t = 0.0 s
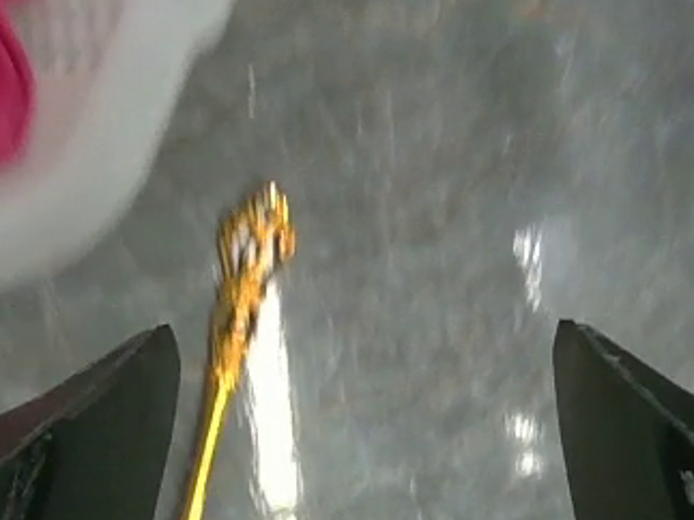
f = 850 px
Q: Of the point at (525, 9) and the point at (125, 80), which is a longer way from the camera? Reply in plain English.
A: Of the two, the point at (525, 9) and the point at (125, 80), the farther is the point at (525, 9).
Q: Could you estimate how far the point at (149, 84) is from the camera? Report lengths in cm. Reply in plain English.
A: From where the picture was taken, the point at (149, 84) is about 25.0 centimetres away.
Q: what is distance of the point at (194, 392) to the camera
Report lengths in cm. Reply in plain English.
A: The point at (194, 392) is at a depth of 27.1 centimetres.
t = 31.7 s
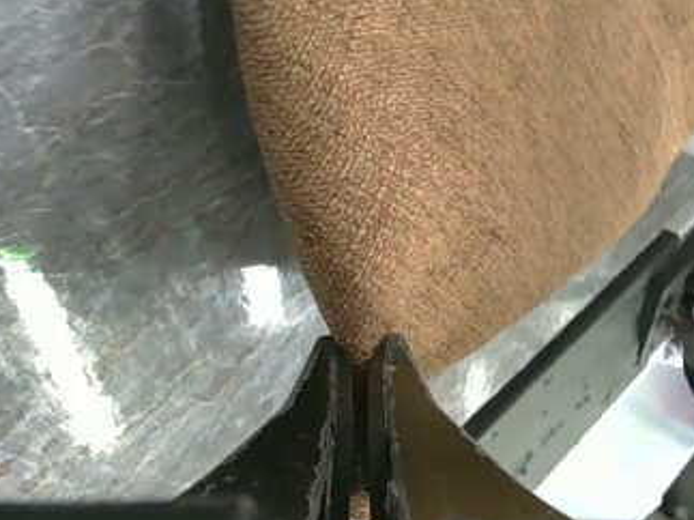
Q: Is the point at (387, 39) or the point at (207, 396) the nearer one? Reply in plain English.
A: From the camera's viewpoint, the closer of the point at (387, 39) and the point at (207, 396) is the point at (387, 39).
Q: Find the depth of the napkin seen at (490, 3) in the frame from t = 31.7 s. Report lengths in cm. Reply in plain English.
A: The napkin seen at (490, 3) in the frame from t = 31.7 s is at a depth of 17.1 centimetres.
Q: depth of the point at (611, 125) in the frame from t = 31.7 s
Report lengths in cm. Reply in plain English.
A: The point at (611, 125) in the frame from t = 31.7 s has a depth from the camera of 23.1 centimetres.
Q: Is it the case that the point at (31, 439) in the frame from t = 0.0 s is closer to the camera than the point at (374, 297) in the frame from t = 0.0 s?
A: Yes.
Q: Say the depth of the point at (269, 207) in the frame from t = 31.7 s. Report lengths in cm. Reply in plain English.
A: The point at (269, 207) in the frame from t = 31.7 s appears at a camera distance of 16.9 centimetres.
